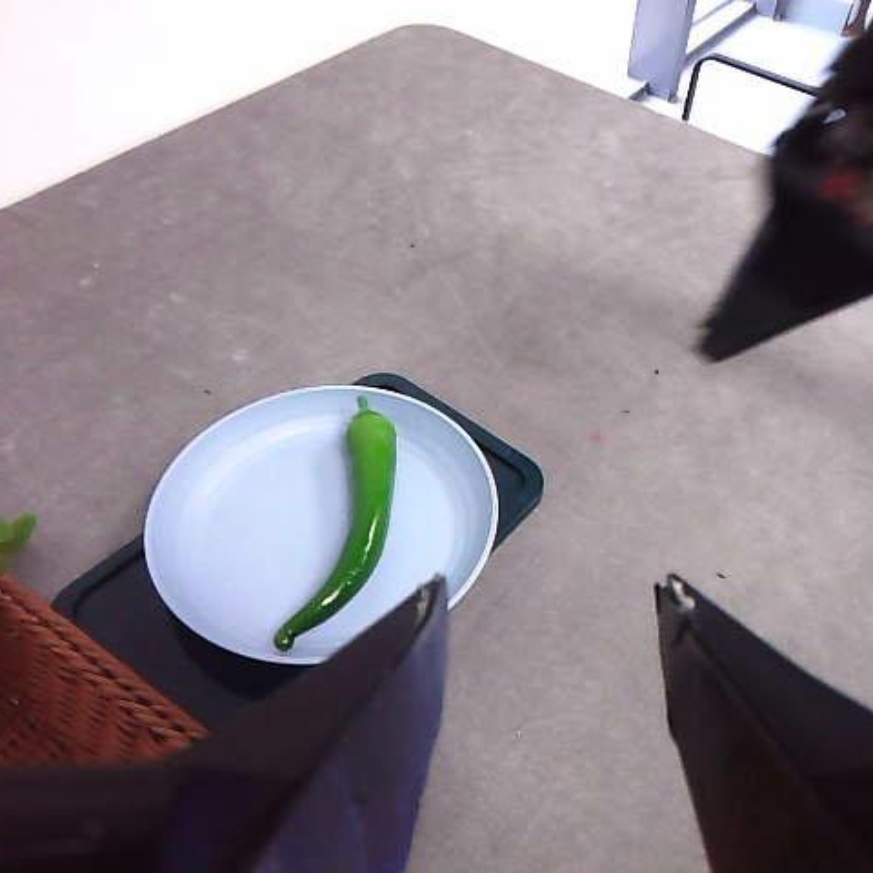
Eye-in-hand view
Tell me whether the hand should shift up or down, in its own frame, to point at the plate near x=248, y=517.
down
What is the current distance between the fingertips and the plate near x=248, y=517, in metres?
0.426
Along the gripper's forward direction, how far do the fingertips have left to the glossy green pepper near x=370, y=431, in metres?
0.393
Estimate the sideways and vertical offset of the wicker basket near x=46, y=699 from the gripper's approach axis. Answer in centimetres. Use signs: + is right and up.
(-24.7, -18.8)
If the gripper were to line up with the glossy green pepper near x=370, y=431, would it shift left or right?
left
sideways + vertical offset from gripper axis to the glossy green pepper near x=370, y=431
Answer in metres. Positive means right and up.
(-0.122, -0.114)
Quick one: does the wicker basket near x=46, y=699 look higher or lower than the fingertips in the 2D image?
lower
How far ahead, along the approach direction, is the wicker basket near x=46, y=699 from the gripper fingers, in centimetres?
21.7
